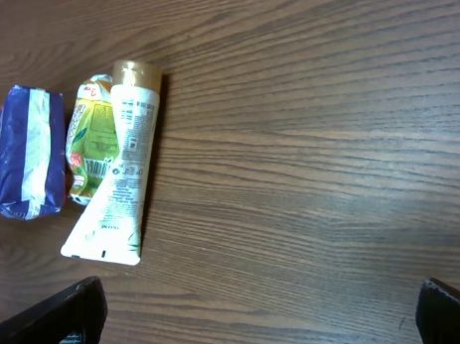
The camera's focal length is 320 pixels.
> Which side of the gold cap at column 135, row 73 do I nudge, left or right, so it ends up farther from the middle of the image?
Right.
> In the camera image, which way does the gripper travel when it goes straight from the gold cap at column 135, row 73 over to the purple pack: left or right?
Left.
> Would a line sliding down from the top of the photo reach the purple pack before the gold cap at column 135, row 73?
No.
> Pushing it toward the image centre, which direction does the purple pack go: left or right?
Right.
